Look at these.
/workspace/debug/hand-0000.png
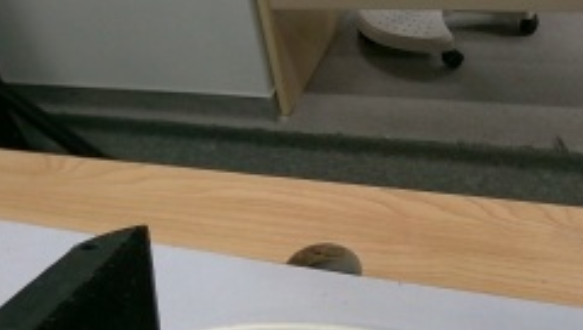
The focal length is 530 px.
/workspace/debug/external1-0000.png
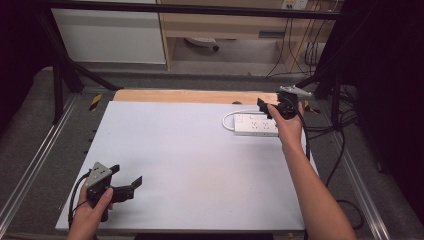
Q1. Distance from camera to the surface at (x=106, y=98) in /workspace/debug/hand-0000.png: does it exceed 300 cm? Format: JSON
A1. {"answer": false}

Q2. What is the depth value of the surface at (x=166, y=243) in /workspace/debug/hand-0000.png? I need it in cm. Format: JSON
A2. {"answer_cm": 37.4}

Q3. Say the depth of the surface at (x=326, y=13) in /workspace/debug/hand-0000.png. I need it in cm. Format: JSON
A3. {"answer_cm": 186.3}

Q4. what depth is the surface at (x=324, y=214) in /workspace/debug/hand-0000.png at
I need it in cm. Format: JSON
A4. {"answer_cm": 37.1}

